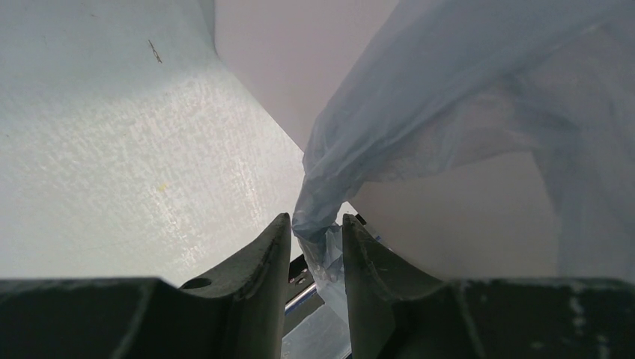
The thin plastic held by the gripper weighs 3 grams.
From this vantage point, how far off is the spot at pixel (111, 89)? I need it in mm. Reply in plain English.

About 136 mm from the camera.

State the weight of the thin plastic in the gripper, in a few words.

3 grams

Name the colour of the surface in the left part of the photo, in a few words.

Off-white

Give the depth of the bag seen at (317, 217) relative to the camera. I need it in mm. Reply in plain English.

The bag seen at (317, 217) sits about 127 mm away.

Between the bag seen at (317, 217) and the spot at pixel (40, 110), what's the distance? I need it in mm. Reply in plain English.

Just about 116 mm.

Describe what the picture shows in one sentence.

A dark two-fingered gripper is holding a gathered piece of thin, translucent bluish plastic, with pale, plain surfaces behind it.

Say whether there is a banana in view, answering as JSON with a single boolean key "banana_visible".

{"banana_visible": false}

